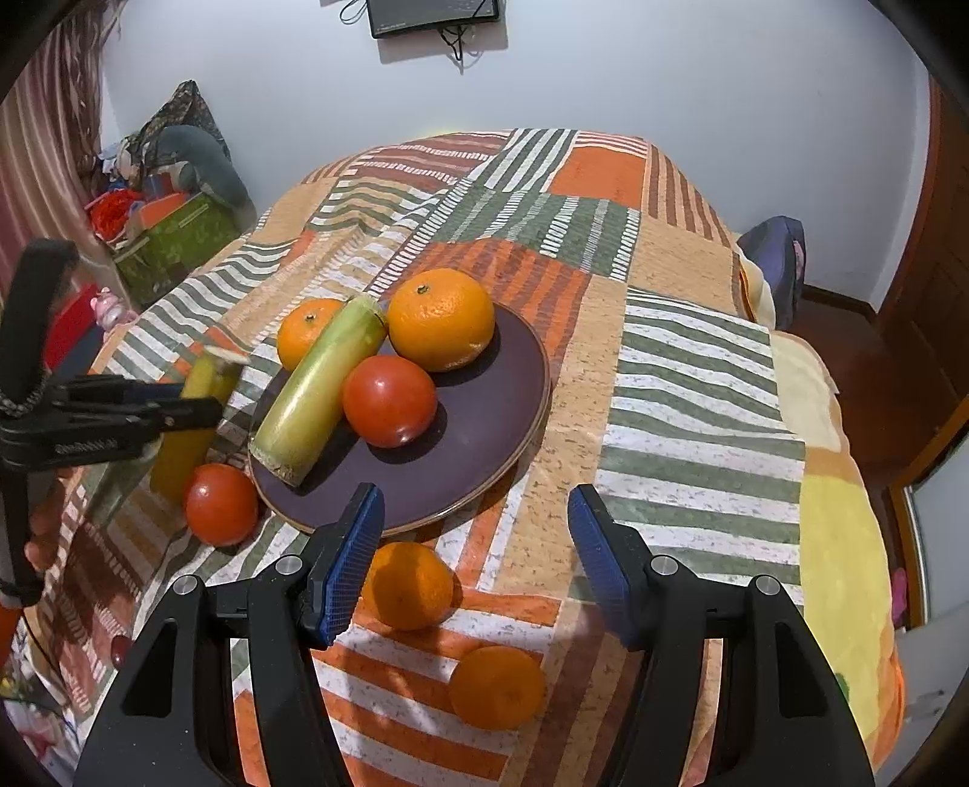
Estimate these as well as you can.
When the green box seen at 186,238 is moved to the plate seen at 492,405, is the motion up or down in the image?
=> Down.
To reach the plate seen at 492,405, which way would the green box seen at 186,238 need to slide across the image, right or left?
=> Right.
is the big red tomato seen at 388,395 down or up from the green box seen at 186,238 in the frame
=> Down.
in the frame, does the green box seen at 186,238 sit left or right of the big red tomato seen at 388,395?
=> Left.
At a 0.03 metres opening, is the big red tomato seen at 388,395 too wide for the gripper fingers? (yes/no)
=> Yes.
